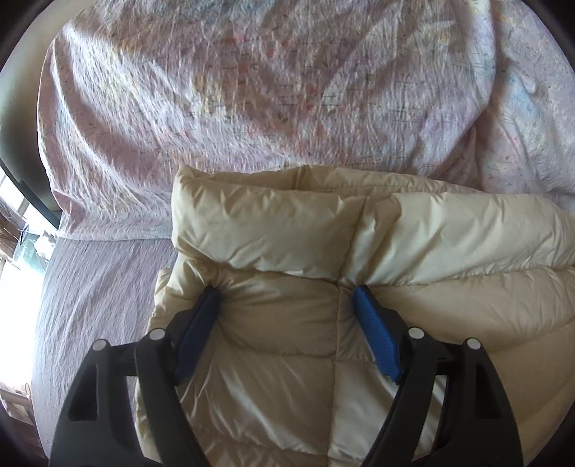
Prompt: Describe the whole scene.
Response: A black two-fingered gripper reaches in from the bottom of the view towards a shiny beige, quilted piece of fabric. Behind it is a surface covered in pale, mottled pinkish-grey fabric, with a smoother grey fabric area on the left. A bright, cluttered area is partly visible at the far left edge.

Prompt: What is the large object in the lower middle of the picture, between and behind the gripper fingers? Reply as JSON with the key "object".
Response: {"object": "shiny quilted fabric item"}

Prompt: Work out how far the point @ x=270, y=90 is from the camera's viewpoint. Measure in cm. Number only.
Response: 11.1

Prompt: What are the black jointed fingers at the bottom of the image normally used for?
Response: They are used for gripping and picking up objects.

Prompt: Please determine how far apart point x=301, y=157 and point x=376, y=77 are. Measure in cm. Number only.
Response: 7.7

